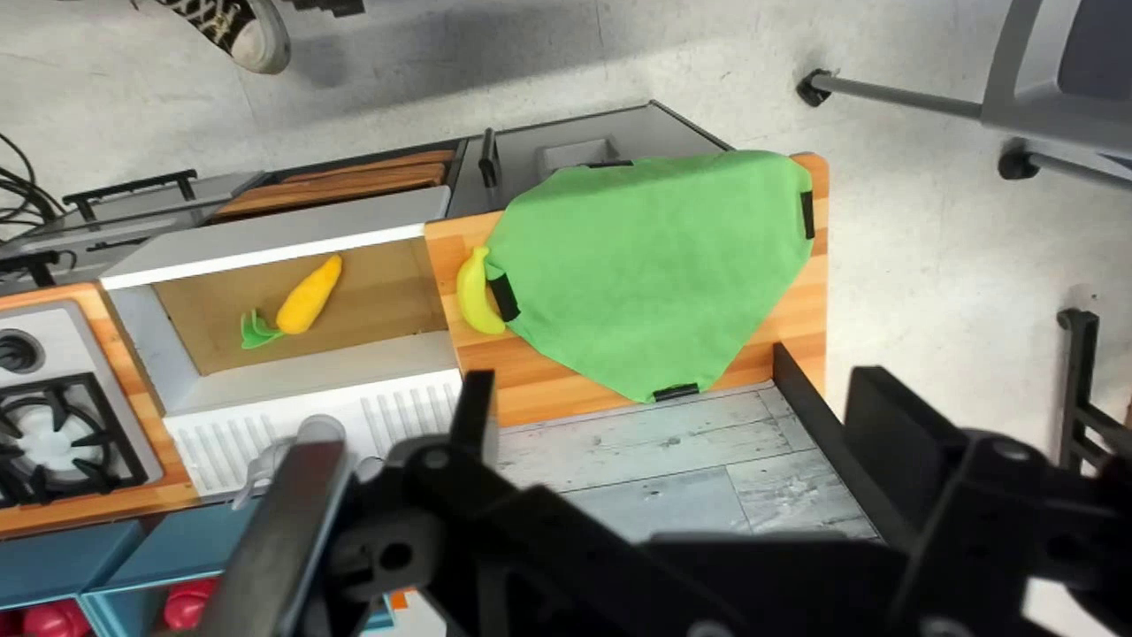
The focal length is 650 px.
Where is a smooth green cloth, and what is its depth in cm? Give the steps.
Location: (654, 266)
Edge pixels: (458, 298), (803, 266)
Size in the image = sqrt((803 - 458)**2 + (298 - 266)**2) = 346 px
Real size ~ 36.3 cm
Depth = focal length * real size / size in the image = 650 * 36.3 / 346 = 68.2 cm
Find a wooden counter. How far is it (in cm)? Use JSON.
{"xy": [548, 386], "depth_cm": 71.7}
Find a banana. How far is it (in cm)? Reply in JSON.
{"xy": [473, 292], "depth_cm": 64.4}
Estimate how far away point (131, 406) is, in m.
0.694
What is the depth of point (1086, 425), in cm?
162.9
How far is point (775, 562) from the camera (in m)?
0.093
